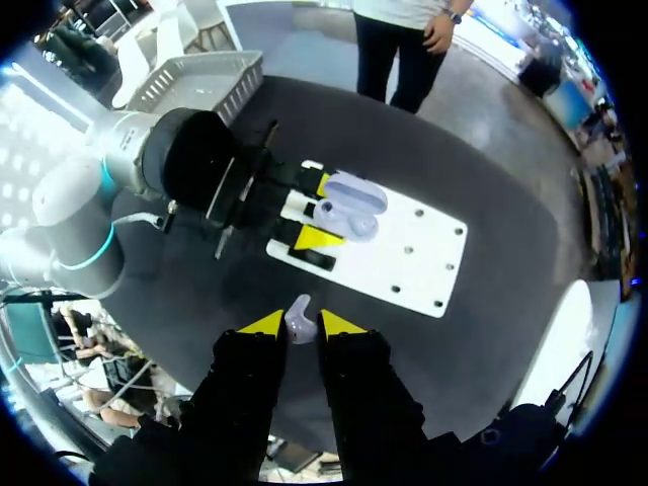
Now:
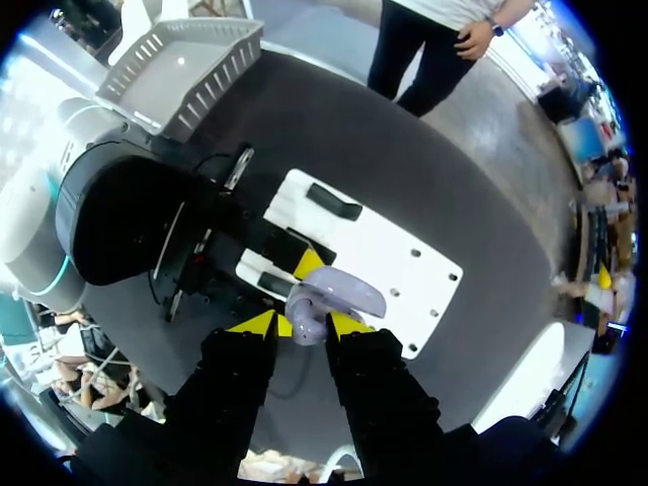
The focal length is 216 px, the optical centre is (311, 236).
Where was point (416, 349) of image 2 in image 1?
[442, 305]
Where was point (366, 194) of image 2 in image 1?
[370, 173]
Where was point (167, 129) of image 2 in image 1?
hidden
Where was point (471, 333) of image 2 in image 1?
[492, 287]
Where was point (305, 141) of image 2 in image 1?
[311, 139]
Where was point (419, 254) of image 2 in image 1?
[422, 213]
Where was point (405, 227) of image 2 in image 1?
[406, 194]
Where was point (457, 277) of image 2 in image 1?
[462, 231]
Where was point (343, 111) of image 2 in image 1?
[338, 113]
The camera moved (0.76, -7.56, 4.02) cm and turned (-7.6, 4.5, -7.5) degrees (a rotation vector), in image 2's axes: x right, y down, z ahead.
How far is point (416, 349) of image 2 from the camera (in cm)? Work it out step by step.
In image 1: (442, 305)
Lens distortion: too large to triangulate
Estimated depth: about 26.0 cm
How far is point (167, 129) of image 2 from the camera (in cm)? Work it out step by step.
In image 1: hidden, so can't triangulate
Estimated depth: about 20.6 cm
